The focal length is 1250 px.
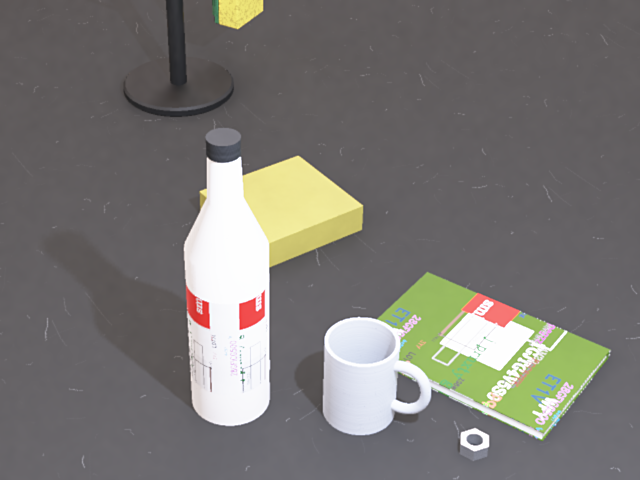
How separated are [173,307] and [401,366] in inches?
11.82

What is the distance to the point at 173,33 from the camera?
166.9 centimetres

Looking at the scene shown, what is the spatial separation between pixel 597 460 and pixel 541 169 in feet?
1.66

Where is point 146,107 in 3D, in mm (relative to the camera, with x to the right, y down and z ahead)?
(-232, -177, 1672)

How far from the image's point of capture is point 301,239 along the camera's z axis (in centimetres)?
141.6

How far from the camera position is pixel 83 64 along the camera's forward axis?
1787mm

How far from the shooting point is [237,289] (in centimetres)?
110.8

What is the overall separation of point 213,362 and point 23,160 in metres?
0.55

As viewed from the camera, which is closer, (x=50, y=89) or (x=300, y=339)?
(x=300, y=339)

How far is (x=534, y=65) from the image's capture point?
181.3cm

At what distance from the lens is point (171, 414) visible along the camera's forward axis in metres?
1.21

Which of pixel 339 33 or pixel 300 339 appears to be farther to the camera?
pixel 339 33

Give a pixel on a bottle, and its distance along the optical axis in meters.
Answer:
(227,294), 1.109 meters

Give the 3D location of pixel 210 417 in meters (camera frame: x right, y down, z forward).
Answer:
(-0.105, 0.171, 1.203)

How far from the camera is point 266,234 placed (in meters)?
1.40

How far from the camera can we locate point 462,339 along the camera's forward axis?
129.6 centimetres

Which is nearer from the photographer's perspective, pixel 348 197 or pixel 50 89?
pixel 348 197

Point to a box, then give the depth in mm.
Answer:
(297, 208), 1441 mm

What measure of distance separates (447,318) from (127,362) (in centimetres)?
33.8
